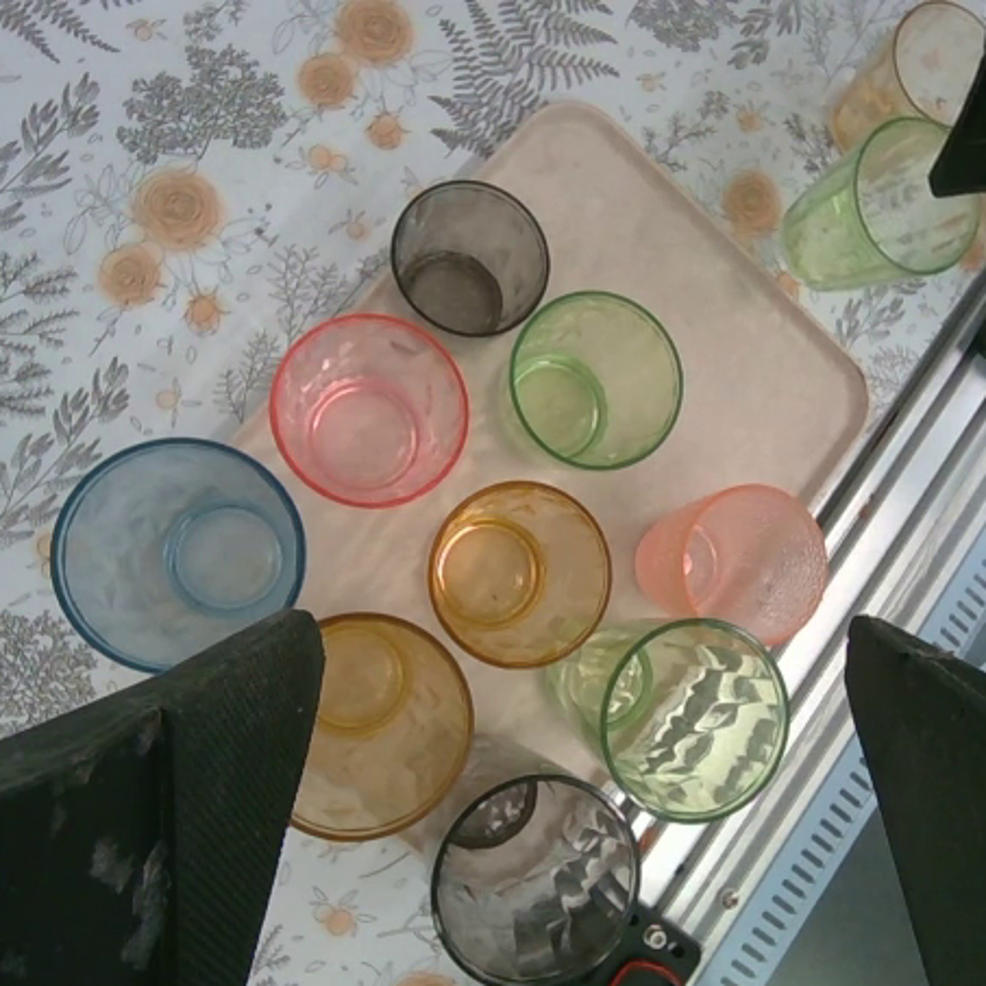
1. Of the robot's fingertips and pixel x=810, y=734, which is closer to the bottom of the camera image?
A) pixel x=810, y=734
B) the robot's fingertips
A) pixel x=810, y=734
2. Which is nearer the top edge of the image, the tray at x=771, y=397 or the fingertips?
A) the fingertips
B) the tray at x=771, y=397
B) the tray at x=771, y=397
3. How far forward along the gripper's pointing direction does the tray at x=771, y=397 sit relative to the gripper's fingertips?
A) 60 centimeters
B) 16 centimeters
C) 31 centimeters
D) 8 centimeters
C) 31 centimeters
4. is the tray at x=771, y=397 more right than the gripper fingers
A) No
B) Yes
B) Yes
